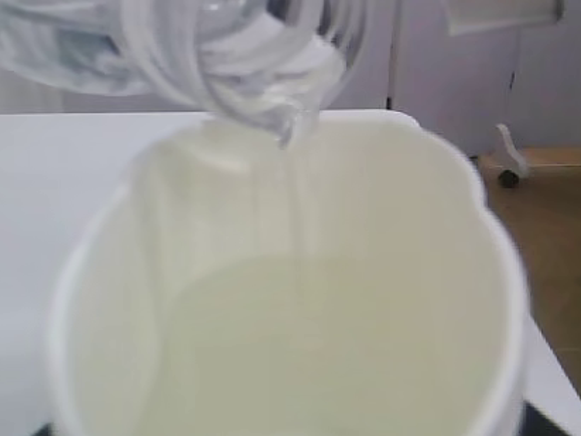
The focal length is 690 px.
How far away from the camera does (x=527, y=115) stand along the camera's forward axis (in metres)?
1.972

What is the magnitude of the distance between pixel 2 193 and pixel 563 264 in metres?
1.498

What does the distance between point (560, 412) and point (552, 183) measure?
186.2 cm

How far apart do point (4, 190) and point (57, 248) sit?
0.079 meters

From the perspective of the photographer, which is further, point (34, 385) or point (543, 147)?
point (543, 147)

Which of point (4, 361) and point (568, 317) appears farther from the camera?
point (568, 317)

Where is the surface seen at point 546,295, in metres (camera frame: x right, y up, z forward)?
(0.567, -0.171, 1.557)

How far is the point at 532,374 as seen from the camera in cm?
29.1

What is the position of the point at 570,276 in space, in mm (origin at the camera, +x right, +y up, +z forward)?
(646, -135, 1622)

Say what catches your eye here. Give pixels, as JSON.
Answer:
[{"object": "cup", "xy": [75, 316]}]

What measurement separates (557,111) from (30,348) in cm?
192.8

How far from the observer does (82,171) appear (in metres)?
0.444

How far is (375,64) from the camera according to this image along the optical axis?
172.4 centimetres

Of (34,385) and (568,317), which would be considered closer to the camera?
(34,385)

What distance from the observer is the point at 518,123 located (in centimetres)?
197.7

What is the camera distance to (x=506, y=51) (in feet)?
6.010

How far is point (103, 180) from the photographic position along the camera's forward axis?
43.5 cm

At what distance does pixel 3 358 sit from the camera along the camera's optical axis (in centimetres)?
29.7
